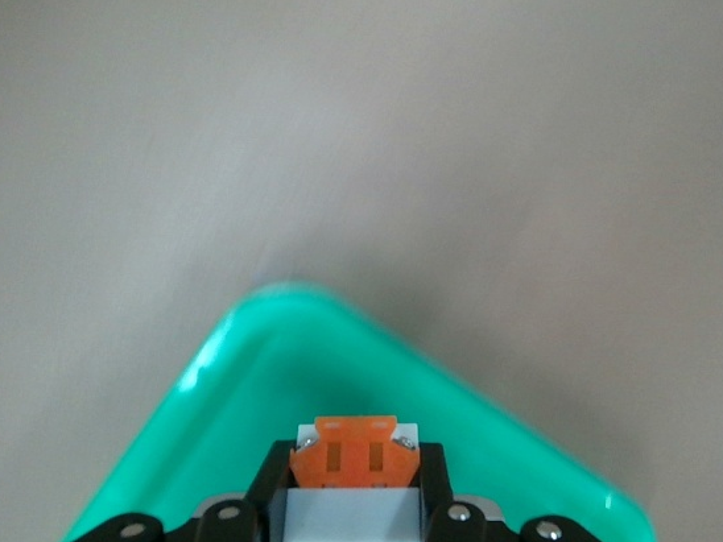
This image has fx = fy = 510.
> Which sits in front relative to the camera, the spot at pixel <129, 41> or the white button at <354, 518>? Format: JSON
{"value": "white button at <354, 518>"}
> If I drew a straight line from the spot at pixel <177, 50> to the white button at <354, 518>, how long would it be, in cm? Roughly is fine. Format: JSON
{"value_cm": 22}
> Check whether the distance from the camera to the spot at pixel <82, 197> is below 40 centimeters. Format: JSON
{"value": true}
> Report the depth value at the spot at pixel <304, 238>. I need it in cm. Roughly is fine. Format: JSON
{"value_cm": 25}
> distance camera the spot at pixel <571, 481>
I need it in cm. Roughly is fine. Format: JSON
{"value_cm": 25}
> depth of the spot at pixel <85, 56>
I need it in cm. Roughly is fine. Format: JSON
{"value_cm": 24}
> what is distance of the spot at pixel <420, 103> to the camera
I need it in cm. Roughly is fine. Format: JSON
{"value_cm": 27}
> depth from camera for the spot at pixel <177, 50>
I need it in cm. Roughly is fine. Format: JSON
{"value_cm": 24}
